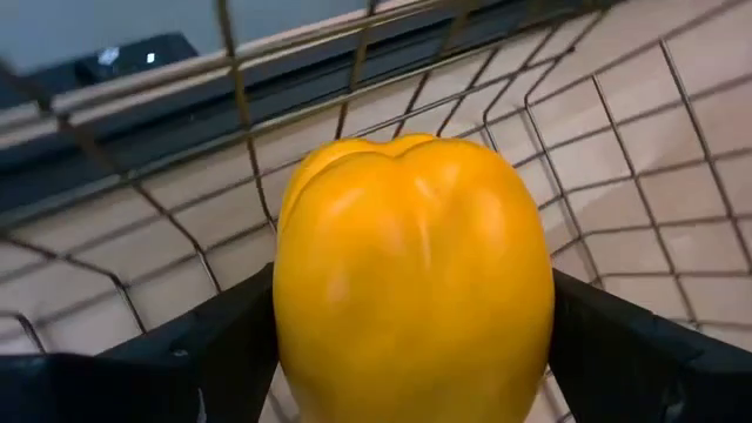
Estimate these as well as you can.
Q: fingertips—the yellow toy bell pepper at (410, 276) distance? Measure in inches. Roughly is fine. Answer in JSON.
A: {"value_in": 1}
